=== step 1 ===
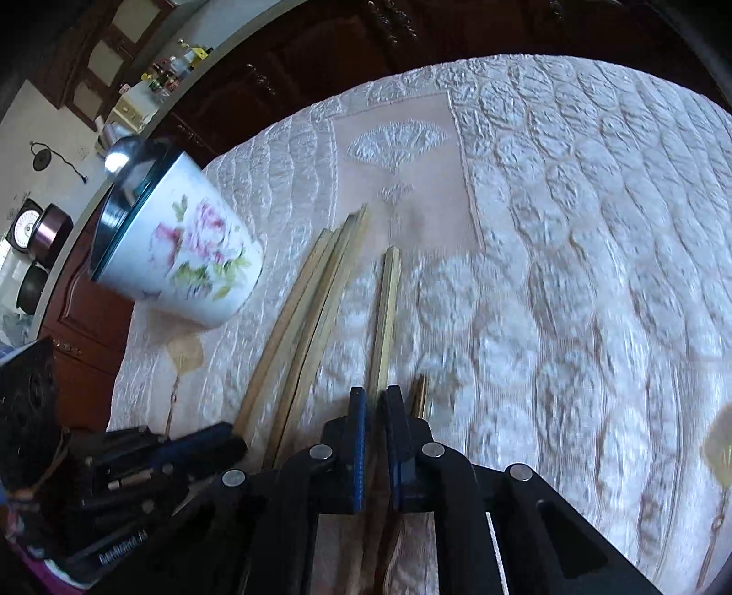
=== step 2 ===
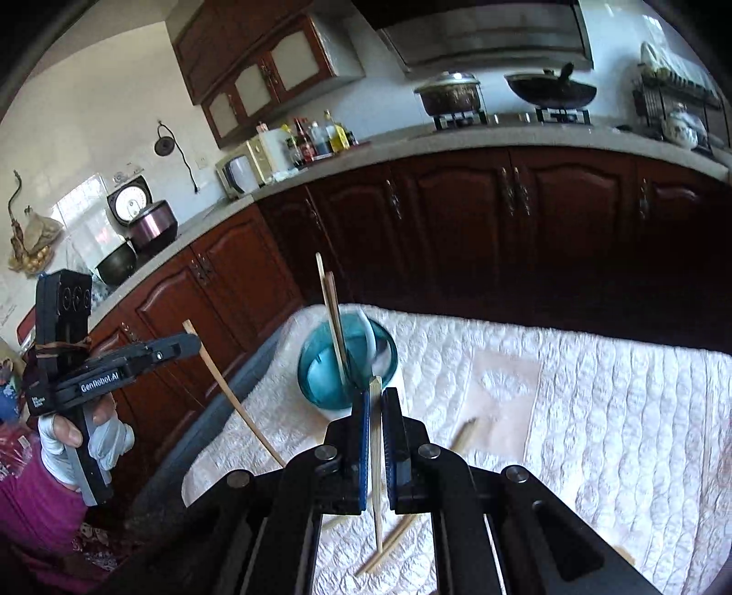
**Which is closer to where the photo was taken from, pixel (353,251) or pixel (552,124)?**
Pixel (552,124)

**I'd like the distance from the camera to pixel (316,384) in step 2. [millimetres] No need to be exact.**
Approximately 344 mm

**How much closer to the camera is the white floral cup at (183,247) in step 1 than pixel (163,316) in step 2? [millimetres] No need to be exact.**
845 mm

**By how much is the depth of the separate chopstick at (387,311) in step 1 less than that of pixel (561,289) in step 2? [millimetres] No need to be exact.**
667 mm

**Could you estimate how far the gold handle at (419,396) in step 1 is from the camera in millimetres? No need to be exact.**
Approximately 117 mm

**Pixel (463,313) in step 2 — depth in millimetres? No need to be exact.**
Approximately 1140 mm

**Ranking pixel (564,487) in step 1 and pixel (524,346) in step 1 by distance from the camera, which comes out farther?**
Pixel (524,346) in step 1

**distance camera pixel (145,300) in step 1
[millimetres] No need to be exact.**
Approximately 154 mm

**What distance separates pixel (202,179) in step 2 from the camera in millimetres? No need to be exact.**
Approximately 1441 mm

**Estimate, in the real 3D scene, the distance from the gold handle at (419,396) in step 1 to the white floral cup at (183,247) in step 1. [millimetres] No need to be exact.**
Approximately 163 mm

